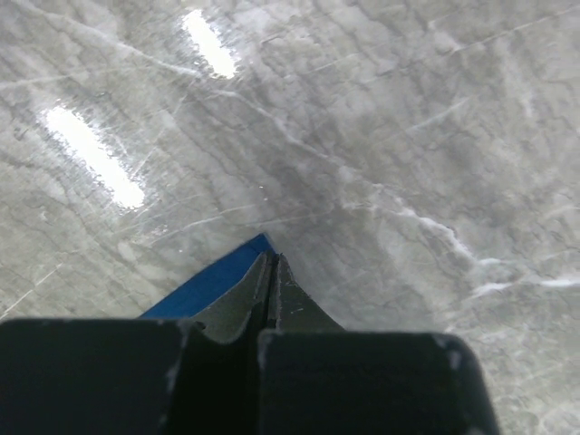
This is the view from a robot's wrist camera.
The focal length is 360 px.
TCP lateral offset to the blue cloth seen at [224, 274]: 2 centimeters left
